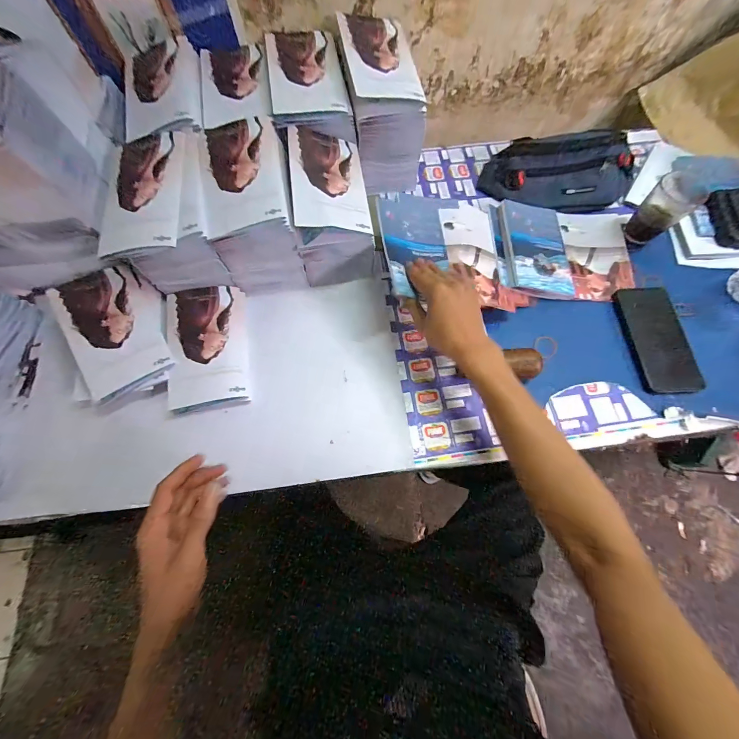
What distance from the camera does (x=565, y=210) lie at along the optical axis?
1.865ft

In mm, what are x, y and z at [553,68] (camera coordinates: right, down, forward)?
(350, -573, 609)

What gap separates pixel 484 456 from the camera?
0.42 m

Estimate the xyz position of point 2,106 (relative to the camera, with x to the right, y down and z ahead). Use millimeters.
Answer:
(-384, -275, 335)

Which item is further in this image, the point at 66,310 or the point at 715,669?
the point at 66,310

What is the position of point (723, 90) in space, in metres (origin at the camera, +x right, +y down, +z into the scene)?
(0.663, -0.523, 0.599)

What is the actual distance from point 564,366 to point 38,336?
2.657 feet

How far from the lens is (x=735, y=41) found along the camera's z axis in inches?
22.71

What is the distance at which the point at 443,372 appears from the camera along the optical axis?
46.7 cm

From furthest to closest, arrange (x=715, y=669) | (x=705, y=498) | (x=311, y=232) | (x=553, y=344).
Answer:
(x=705, y=498)
(x=553, y=344)
(x=311, y=232)
(x=715, y=669)

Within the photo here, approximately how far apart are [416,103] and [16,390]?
2.311ft

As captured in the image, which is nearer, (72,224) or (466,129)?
(72,224)

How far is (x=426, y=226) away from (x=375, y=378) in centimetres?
24.2

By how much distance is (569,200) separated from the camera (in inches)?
22.02

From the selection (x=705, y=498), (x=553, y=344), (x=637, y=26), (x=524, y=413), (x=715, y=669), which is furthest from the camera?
(x=705, y=498)

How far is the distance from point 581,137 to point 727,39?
370 mm

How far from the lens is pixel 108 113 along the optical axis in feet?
1.58

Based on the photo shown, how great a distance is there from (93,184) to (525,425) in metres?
0.64

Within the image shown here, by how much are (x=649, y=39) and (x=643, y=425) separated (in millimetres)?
724

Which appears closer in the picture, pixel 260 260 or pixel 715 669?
pixel 715 669

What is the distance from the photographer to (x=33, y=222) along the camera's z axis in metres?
0.40

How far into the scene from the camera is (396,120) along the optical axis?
1.589 feet

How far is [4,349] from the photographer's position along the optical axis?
44.9cm
